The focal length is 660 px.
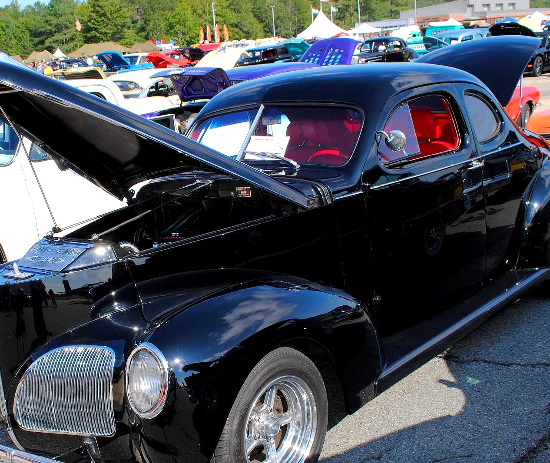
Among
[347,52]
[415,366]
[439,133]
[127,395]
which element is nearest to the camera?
[127,395]

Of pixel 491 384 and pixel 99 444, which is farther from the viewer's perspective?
pixel 491 384

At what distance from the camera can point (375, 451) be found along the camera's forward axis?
11.1 feet

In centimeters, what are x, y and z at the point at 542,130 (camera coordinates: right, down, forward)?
(366, -139, 917)

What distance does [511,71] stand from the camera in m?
5.86

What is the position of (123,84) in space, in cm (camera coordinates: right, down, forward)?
(-469, -453, 2015)

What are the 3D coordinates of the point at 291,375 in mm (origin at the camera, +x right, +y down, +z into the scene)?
(69, 615, 2846)

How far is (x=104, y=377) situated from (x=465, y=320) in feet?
7.64

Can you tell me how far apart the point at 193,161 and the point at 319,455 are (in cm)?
148

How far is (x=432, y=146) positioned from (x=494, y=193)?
0.59 metres

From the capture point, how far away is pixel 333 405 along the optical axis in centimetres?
324

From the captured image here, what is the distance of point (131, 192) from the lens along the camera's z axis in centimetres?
388

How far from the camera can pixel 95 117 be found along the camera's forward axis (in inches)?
117

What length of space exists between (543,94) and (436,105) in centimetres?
1685

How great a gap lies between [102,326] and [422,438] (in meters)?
1.77

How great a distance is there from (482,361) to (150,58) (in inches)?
1406

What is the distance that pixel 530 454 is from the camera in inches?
129

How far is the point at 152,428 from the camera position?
2.48 m

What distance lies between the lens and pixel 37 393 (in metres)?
2.68

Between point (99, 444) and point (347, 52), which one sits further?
point (347, 52)

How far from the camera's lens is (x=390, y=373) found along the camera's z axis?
3.38m

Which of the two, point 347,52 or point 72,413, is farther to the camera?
point 347,52

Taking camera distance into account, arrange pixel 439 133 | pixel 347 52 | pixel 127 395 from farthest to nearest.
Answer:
1. pixel 347 52
2. pixel 439 133
3. pixel 127 395
